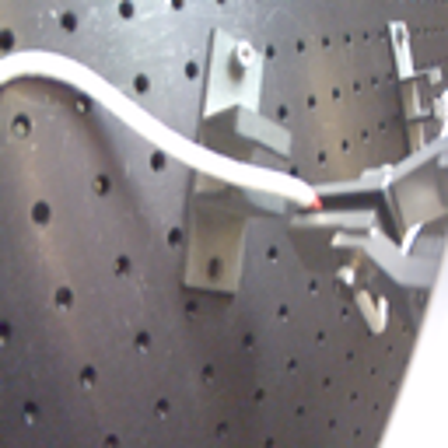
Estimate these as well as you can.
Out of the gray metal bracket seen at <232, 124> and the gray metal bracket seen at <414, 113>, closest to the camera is the gray metal bracket seen at <232, 124>.
